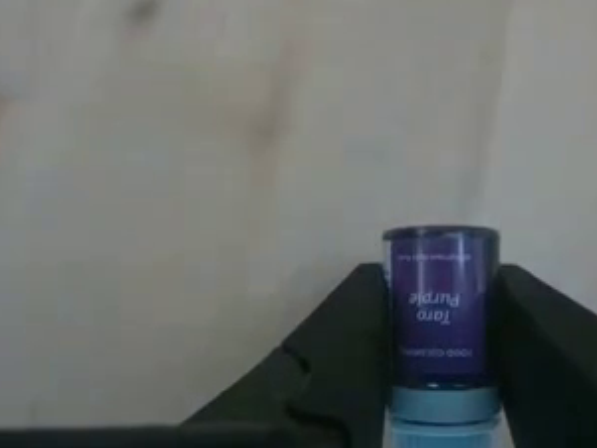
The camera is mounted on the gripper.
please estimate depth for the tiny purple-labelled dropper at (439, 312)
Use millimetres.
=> 93 mm
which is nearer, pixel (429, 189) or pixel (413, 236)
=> pixel (413, 236)
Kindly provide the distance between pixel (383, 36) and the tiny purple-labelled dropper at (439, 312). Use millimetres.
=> 71 mm
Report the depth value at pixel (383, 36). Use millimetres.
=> 140 mm
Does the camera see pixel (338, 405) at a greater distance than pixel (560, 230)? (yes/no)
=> no
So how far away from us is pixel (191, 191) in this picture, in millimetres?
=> 129 mm
